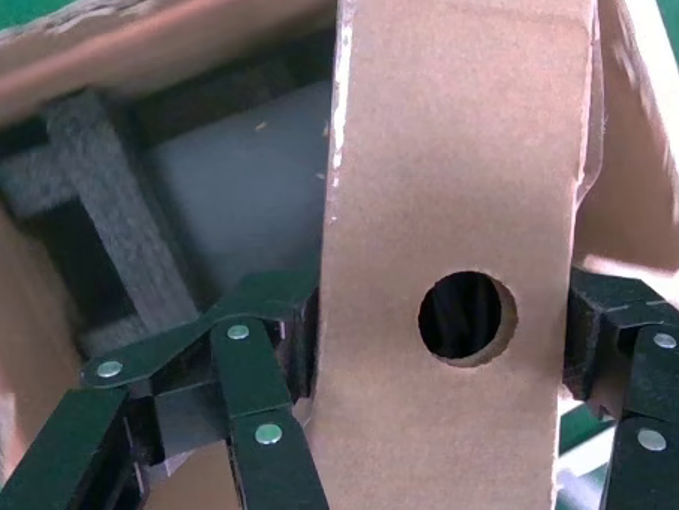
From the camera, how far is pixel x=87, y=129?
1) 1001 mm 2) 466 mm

2)

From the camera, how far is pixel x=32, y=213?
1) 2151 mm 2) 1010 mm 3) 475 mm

3)

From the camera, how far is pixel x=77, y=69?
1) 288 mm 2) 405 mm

2)

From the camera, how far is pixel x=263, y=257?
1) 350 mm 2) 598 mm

2)

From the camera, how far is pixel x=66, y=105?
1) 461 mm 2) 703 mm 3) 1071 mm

1)

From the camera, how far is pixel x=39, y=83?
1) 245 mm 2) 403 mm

2)

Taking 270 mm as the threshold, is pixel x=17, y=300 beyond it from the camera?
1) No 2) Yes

2)

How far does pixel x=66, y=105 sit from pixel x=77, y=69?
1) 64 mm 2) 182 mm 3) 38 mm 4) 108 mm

1)

